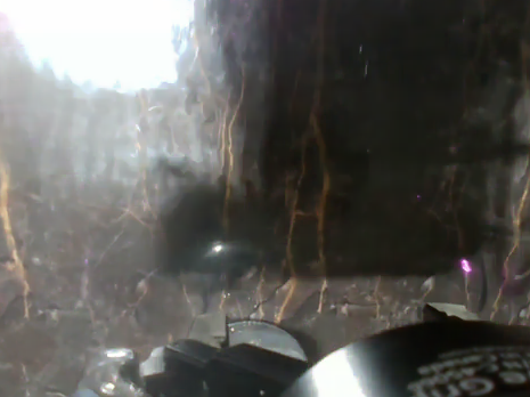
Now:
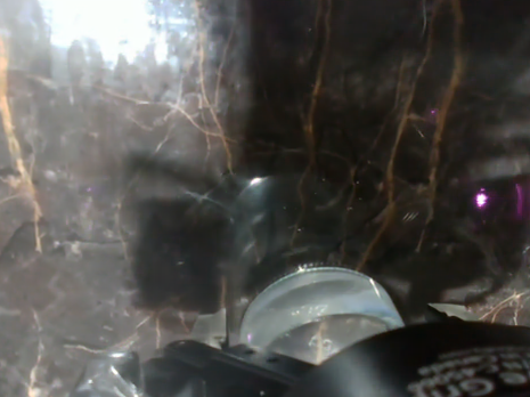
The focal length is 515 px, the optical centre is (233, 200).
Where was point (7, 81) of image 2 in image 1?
[7, 197]
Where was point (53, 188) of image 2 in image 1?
[38, 271]
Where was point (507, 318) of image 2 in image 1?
hidden
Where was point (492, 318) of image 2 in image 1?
hidden
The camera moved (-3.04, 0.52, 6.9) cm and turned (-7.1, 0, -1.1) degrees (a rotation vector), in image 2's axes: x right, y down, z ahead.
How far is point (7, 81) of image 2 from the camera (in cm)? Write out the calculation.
Same point in image 1: (7, 197)
Lens distortion: small
With the camera's turn undone = (7, 197) rotated by (7.1, 0, 1.1) degrees = (6, 128)
Parallax in y = 128 - 81 = 47 px
Pixels from centre = 128 - 200 = -72 px
Depth = (focal length × move down - pixels from centre × move ahead) / parallax = (515 × 0.52 - (-72) × 6.9) / 47 = (267.8 - (-496.8)) / 47 = 764.6 / 47 = 16.3 cm
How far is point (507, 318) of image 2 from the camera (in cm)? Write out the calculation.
Same point in image 1: hidden, so can't triangulate
Depth by eye ≈ 22.9 cm
